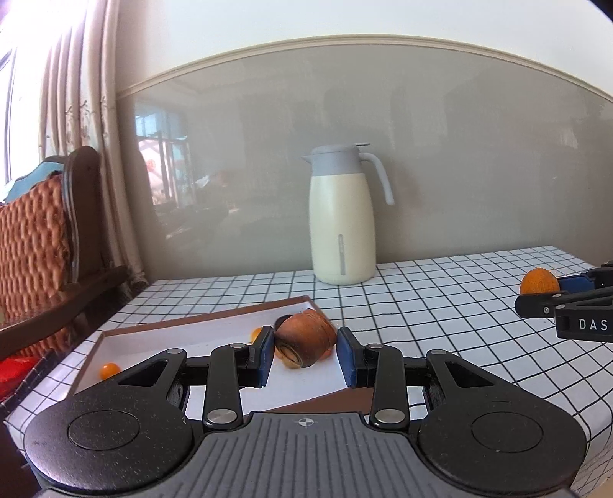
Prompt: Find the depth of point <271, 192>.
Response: 0.661 metres.

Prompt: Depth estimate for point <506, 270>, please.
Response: 0.525 metres.

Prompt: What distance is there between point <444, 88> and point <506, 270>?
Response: 0.463 metres.

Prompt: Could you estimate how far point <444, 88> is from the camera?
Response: 0.551 metres.

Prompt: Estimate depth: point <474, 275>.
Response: 0.531 metres.

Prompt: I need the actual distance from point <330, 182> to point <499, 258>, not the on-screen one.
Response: 0.461 metres.

